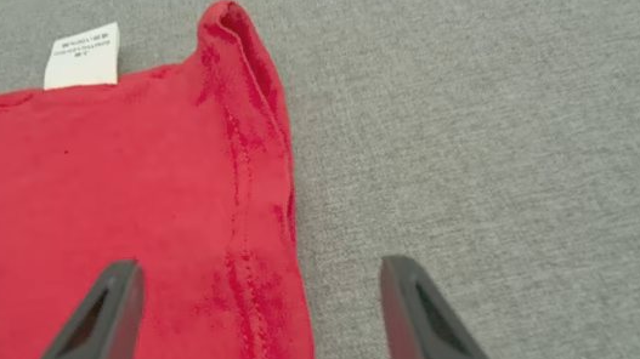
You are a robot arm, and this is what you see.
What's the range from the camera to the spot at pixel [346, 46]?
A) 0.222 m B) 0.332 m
A) 0.222 m
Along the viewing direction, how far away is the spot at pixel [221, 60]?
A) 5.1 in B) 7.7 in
B) 7.7 in
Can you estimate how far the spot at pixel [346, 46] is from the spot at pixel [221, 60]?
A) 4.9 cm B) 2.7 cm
A) 4.9 cm
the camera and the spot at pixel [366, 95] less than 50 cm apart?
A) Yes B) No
A) Yes
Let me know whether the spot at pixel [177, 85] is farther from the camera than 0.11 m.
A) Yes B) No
A) Yes
